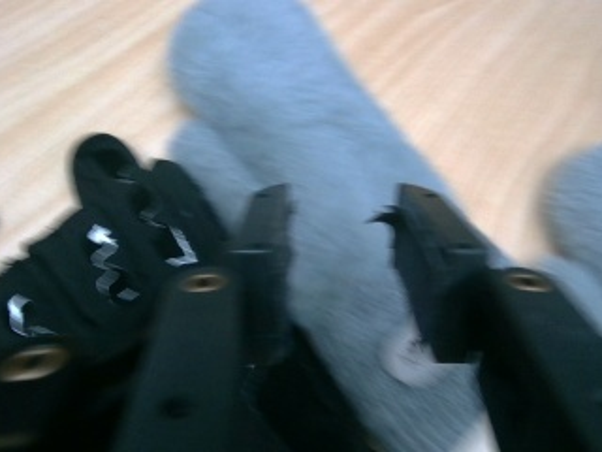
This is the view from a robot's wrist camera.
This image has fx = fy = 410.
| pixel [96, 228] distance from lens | 16.5 centimetres |
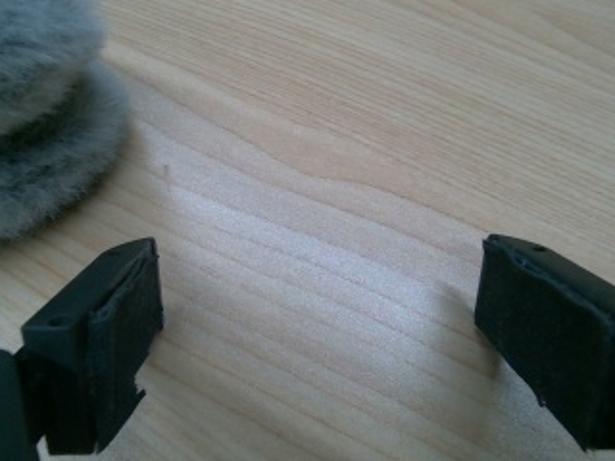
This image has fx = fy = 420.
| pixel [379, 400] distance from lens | 9.6 centimetres |
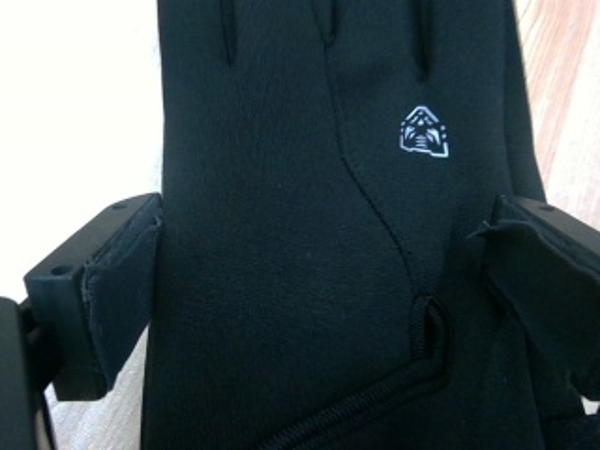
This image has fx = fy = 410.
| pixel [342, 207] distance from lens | 10.4 centimetres |
